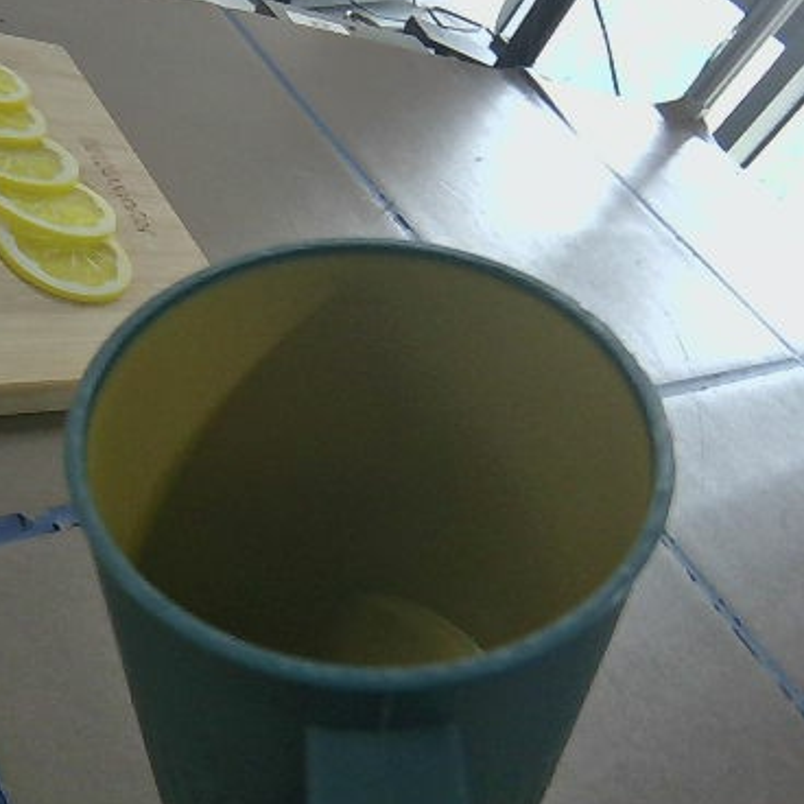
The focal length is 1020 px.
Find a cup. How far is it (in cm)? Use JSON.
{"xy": [368, 698], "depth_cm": 10.7}
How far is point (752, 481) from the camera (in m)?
0.649
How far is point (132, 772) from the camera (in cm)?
29.3
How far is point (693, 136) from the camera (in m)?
1.267
